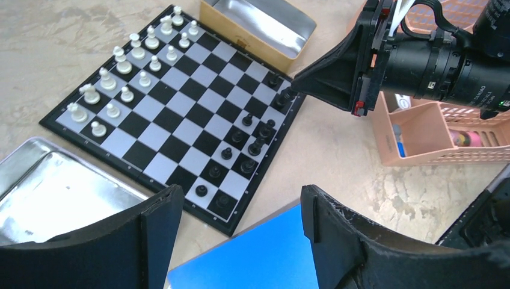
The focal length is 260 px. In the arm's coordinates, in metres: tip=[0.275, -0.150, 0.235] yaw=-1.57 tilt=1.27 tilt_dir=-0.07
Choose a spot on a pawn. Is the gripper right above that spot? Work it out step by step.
Pawn: pixel (154, 66)
Spot straight below the gripper: (213, 233)
Offset right in the image ≈ -0.107 m
Offset up in the image ≈ 0.230 m
Image right, in the arm's axes = (cos(yaw), sin(yaw)) = (cos(-1.57), sin(-1.57)) = (0.001, -1.000)
Image up, in the arm's axes = (-sin(yaw), cos(yaw)) = (1.000, 0.001)
Move = offset right × image right + offset up × image up = -0.107 × (0.001, -1.000) + 0.230 × (1.000, 0.001) = (0.230, 0.107) m
Target = tip + move = (0.275, -0.150) + (0.230, 0.107) = (0.505, -0.043) m
Length of the move = √(0.230² + 0.107²) = 0.254 m
Lined up (within 0.02 m)? 0.254 ≥ 0.02, so no
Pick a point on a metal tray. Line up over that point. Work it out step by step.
Metal tray: pixel (61, 195)
Spot straight below the gripper: (213, 233)
Offset right in the image ≈ -0.187 m
Offset up in the image ≈ 0.036 m
Image right, in the arm's axes = (cos(yaw), sin(yaw)) = (cos(-1.57), sin(-1.57)) = (0.001, -1.000)
Image up, in the arm's axes = (-sin(yaw), cos(yaw)) = (1.000, 0.001)
Move = offset right × image right + offset up × image up = -0.187 × (0.001, -1.000) + 0.036 × (1.000, 0.001) = (0.036, 0.187) m
Target = tip + move = (0.275, -0.150) + (0.036, 0.187) = (0.311, 0.037) m
Length of the move = √(0.036² + 0.187²) = 0.190 m
Already lined up (within 0.02 m)? 0.190 ≥ 0.02, so no
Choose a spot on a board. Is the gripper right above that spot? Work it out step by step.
Board: pixel (163, 142)
Spot straight below the gripper: (213, 233)
Offset right in the image ≈ -0.077 m
Offset up in the image ≈ 0.113 m
Image right, in the arm's axes = (cos(yaw), sin(yaw)) = (cos(-1.57), sin(-1.57)) = (0.001, -1.000)
Image up, in the arm's axes = (-sin(yaw), cos(yaw)) = (1.000, 0.001)
Move = offset right × image right + offset up × image up = -0.077 × (0.001, -1.000) + 0.113 × (1.000, 0.001) = (0.113, 0.077) m
Target = tip + move = (0.275, -0.150) + (0.113, 0.077) = (0.388, -0.073) m
Length of the move = √(0.113² + 0.077²) = 0.137 m
Lined up (within 0.02 m)? 0.137 ≥ 0.02, so no
